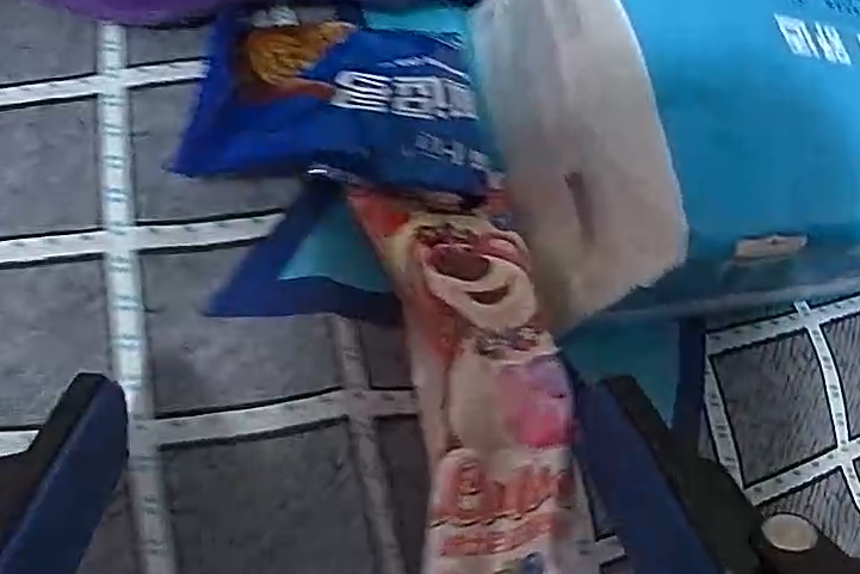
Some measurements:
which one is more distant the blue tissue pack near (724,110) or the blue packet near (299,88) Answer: The blue packet.
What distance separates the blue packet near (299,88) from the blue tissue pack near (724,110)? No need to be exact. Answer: ~3 inches.
